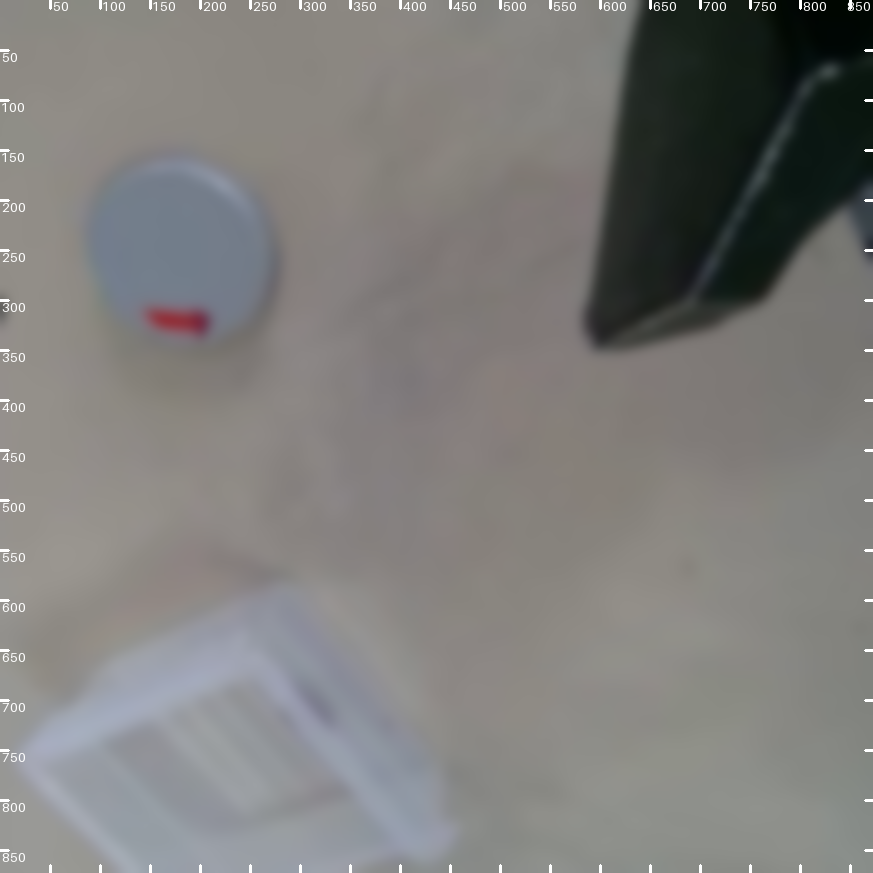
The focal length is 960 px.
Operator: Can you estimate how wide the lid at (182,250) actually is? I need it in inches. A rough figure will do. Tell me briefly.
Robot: Looks like 2 inches.
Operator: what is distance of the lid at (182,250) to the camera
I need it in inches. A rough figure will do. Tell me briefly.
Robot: 10 inches, roughly.
